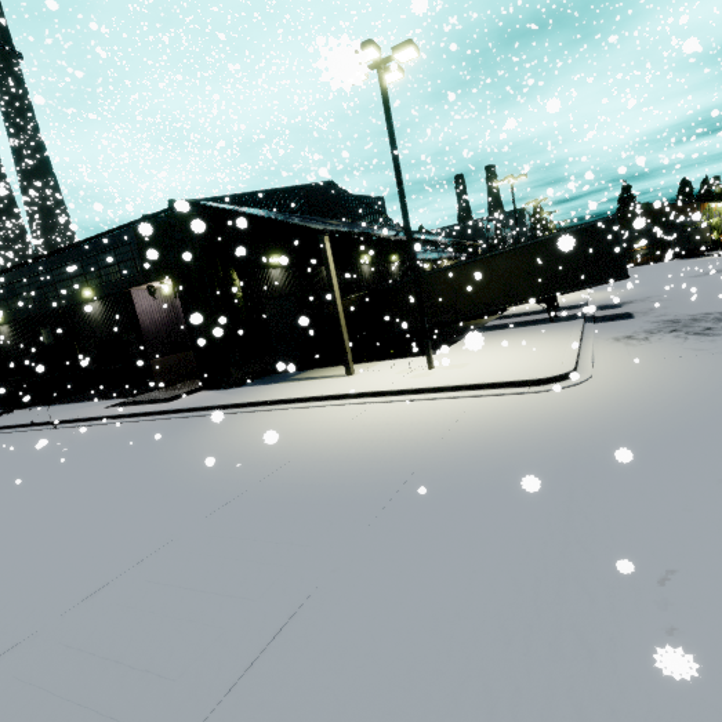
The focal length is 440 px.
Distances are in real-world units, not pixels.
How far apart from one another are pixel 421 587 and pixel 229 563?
8.82 feet

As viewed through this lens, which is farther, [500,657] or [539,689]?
[500,657]

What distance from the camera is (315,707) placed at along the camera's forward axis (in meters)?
3.43

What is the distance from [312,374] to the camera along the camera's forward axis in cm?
1893

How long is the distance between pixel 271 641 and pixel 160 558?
262cm

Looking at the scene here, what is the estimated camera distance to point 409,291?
77.5 feet

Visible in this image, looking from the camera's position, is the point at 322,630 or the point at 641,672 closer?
the point at 641,672

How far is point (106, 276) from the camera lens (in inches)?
880

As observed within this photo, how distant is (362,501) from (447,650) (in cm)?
319

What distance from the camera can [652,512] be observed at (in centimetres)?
493

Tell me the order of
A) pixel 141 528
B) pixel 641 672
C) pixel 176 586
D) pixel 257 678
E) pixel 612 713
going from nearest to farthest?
pixel 612 713 < pixel 641 672 < pixel 257 678 < pixel 176 586 < pixel 141 528

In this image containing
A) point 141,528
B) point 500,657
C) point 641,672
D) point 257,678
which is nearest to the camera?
point 641,672

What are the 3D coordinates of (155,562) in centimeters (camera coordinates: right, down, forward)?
(-283, 281, 628)

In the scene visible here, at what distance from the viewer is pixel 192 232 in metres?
18.7

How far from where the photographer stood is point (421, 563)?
4924 millimetres

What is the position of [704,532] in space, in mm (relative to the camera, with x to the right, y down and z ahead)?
(3626, 1807, 4420)

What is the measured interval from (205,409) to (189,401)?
7.40ft

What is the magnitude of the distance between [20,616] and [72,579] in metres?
0.71

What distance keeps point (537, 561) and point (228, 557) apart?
3959 mm

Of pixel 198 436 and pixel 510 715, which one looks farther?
pixel 198 436

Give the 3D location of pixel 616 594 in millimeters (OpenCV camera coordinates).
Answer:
(2332, 2129, 3864)

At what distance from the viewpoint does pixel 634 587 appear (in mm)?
3900

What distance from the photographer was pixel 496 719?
3.01m
